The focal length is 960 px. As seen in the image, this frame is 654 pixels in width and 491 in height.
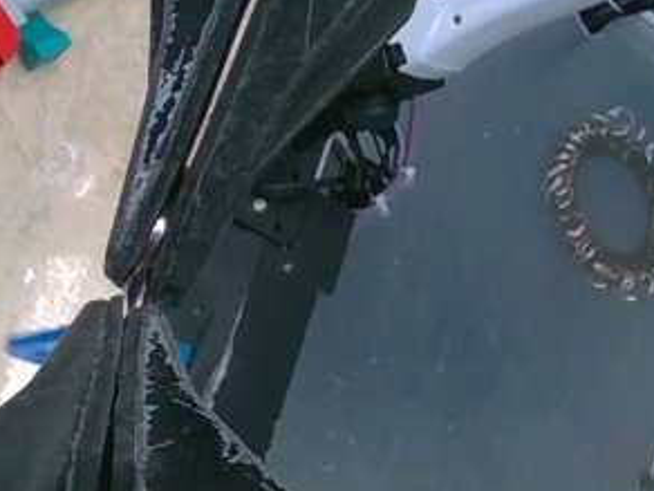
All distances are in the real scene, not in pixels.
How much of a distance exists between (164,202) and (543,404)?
2.173 ft

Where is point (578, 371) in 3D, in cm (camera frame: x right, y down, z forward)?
(19.1, 9.5, 79.7)

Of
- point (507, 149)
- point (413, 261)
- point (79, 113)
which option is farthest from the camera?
point (507, 149)

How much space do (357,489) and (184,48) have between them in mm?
557

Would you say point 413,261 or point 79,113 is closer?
point 79,113

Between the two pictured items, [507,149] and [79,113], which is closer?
[79,113]

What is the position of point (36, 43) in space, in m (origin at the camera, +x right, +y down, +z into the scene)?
(-0.178, -0.124, 0.566)

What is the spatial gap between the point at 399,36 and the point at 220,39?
1.410 feet

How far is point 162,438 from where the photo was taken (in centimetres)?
9.3

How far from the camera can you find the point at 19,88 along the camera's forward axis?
57.6 centimetres

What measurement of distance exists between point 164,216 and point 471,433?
1.990 ft

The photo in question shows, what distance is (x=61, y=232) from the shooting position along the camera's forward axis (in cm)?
57.7

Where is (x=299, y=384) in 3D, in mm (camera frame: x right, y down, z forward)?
(-21, 90, 646)

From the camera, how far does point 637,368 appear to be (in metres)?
0.836

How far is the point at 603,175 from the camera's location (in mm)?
859

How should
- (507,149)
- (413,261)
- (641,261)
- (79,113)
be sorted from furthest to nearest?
(641,261)
(507,149)
(413,261)
(79,113)

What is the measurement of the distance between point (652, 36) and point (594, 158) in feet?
0.571

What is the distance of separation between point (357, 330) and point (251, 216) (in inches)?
4.32

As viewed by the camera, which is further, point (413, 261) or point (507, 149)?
point (507, 149)

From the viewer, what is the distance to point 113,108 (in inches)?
24.09

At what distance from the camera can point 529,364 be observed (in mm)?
767

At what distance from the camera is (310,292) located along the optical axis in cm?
66.4

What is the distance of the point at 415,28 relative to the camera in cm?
54.7
